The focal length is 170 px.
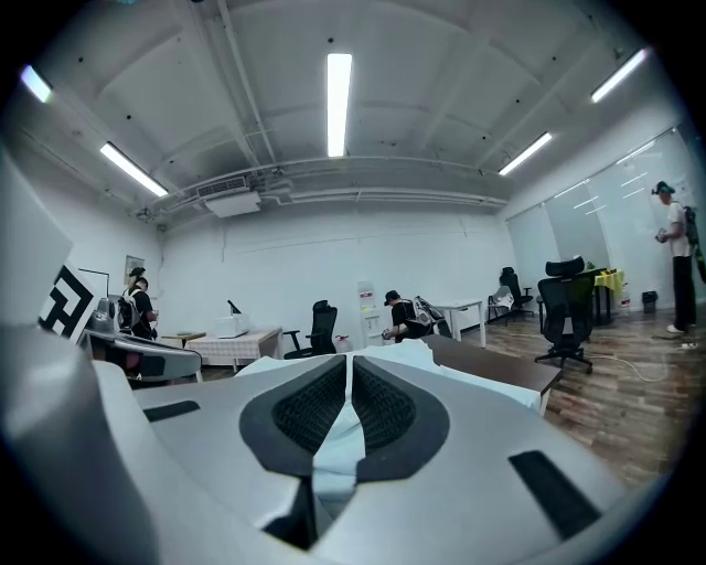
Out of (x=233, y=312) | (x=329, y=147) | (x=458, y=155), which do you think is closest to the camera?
(x=329, y=147)

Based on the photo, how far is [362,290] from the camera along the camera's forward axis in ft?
8.576

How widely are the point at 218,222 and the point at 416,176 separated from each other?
13.371ft

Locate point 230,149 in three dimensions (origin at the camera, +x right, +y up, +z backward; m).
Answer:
(-1.783, 1.889, -1.789)

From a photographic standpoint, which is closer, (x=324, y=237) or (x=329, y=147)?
(x=329, y=147)

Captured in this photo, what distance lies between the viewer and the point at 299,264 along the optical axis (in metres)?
2.741

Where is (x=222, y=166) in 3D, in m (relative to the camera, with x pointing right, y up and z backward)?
(-2.096, 1.814, -2.031)

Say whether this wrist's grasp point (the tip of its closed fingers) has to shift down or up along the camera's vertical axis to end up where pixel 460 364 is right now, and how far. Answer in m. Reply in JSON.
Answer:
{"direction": "down", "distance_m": 0.301}

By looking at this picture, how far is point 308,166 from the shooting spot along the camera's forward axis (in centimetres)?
248.1

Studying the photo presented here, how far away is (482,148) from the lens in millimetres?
2341

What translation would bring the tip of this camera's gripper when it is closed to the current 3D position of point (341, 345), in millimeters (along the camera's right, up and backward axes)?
(-116, -940, -2165)

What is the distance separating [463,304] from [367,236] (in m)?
1.911

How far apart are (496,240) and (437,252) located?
6.489 feet

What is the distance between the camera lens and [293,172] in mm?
2370

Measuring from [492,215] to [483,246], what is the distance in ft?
3.586

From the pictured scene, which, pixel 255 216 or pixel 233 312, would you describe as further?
pixel 255 216

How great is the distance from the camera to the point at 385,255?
9.603 feet

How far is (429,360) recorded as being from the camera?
602 mm

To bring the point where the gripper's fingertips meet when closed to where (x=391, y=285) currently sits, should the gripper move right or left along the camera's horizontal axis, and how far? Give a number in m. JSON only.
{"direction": "right", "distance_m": 0.721}

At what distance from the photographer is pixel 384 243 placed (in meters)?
2.964

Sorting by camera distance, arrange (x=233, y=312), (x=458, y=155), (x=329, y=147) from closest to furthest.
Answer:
(x=329, y=147)
(x=233, y=312)
(x=458, y=155)

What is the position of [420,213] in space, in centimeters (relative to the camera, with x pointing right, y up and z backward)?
(146.8, 130.6, -318.2)

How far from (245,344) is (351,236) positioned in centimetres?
230.2

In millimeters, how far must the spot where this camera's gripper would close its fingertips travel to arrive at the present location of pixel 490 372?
651

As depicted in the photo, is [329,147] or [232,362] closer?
[329,147]

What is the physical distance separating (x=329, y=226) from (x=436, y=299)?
2391mm

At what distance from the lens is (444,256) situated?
120.58 inches
